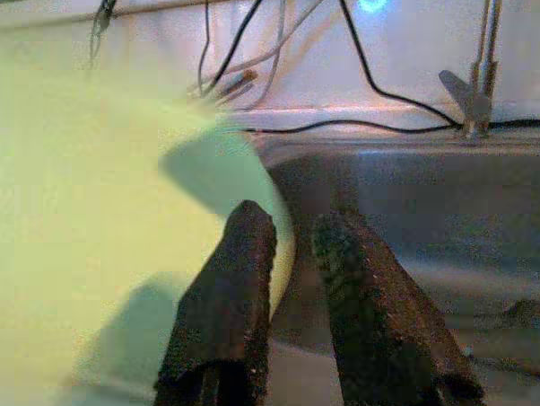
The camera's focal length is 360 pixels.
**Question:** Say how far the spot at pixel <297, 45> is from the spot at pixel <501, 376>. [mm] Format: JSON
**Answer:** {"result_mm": 461}

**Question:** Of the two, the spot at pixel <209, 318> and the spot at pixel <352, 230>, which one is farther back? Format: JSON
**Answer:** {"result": "spot at pixel <352, 230>"}

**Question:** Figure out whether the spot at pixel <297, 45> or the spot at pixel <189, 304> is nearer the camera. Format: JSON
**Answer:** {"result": "spot at pixel <189, 304>"}

